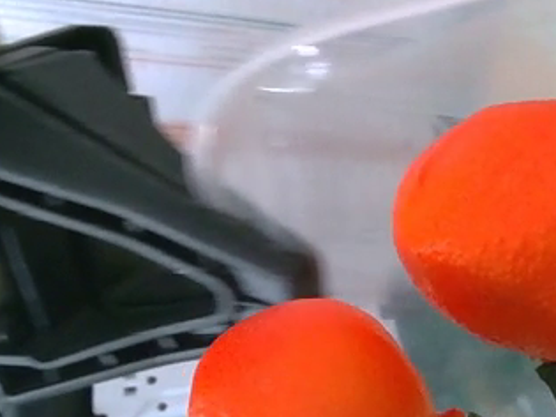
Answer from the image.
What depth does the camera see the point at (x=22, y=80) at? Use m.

That's 0.138 m.

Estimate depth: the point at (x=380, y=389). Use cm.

The depth is 7.4 cm.

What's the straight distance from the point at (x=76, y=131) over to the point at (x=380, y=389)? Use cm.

Somewhere around 8.0 cm.

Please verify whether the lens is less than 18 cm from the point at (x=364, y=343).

yes

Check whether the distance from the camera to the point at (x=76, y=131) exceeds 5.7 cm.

yes

